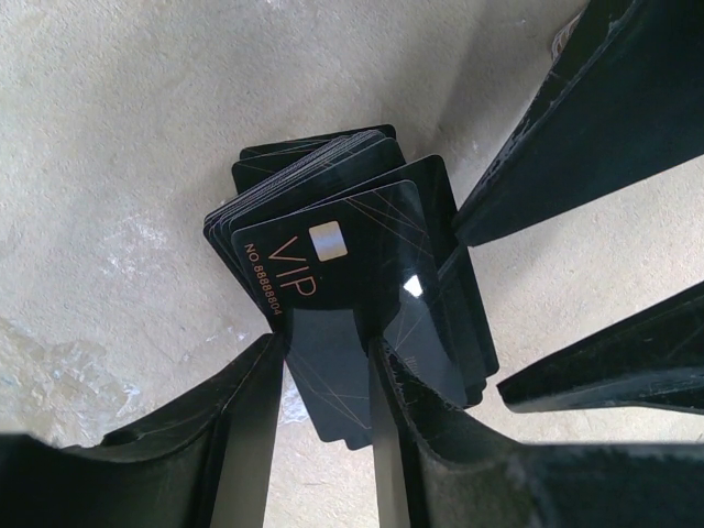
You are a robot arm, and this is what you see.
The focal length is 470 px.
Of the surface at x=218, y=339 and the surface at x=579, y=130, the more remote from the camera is the surface at x=218, y=339.
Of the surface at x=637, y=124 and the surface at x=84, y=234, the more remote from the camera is the surface at x=84, y=234.
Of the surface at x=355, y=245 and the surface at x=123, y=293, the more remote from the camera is the surface at x=123, y=293.
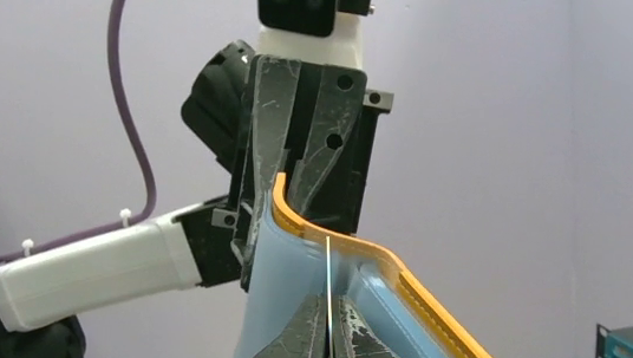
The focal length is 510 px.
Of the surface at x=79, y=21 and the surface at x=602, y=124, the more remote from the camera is the surface at x=602, y=124.
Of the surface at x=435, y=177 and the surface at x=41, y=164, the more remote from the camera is the surface at x=435, y=177.
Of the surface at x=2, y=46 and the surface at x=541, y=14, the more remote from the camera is the surface at x=541, y=14.
